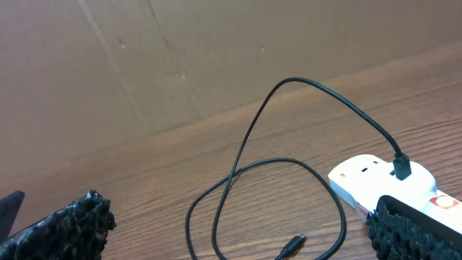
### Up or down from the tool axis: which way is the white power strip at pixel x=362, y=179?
down

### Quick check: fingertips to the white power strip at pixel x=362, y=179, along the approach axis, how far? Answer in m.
0.161

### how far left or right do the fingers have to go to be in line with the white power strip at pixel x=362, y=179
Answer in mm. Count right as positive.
126

